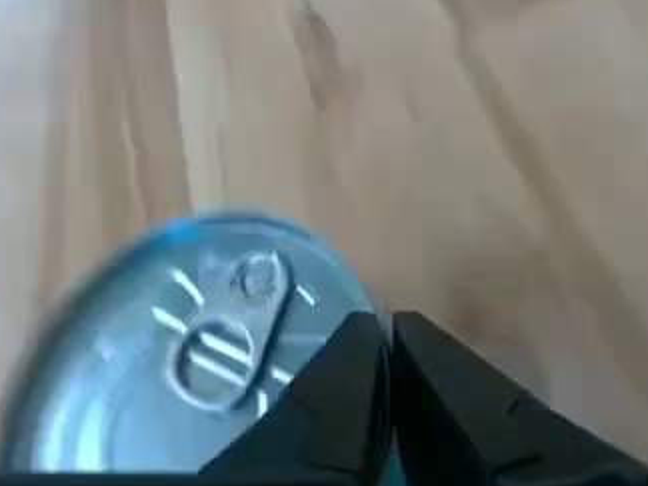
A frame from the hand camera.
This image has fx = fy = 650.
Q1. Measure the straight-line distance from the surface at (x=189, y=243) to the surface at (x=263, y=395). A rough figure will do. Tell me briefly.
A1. 4 centimetres or so.

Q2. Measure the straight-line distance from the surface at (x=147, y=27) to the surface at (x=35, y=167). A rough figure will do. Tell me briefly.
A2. 7 centimetres or so.

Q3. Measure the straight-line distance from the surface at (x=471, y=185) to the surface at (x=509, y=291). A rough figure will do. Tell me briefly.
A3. 3 centimetres or so.

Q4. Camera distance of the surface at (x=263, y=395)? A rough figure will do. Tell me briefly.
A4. 12 centimetres from the camera.

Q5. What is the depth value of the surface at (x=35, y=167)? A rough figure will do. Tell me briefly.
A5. Close to 23 centimetres.

